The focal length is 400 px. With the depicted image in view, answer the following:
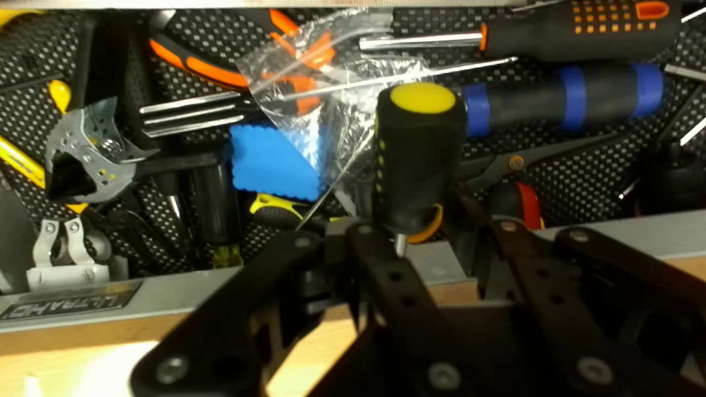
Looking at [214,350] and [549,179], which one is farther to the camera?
[549,179]

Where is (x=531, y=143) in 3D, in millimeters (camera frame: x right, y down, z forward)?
(141, -46, 323)

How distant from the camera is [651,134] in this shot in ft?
1.053

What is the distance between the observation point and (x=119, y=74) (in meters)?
0.286

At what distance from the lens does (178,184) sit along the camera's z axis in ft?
1.049

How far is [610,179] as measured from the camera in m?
0.338

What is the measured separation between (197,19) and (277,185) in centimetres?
13.3

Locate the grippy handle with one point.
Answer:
(416, 160)

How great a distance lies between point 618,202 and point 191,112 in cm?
35.7

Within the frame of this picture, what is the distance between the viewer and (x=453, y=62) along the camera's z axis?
29.8 cm

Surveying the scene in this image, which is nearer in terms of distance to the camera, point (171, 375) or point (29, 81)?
point (171, 375)

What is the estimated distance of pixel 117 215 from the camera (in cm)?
34.2

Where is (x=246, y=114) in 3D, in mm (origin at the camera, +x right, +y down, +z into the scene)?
(-82, -64, 304)

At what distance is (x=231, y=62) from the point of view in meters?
0.299

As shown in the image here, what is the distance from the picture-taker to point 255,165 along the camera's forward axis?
1.040 feet

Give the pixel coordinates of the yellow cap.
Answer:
(422, 98)

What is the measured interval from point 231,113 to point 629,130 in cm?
30.8

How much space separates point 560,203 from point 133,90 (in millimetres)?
353
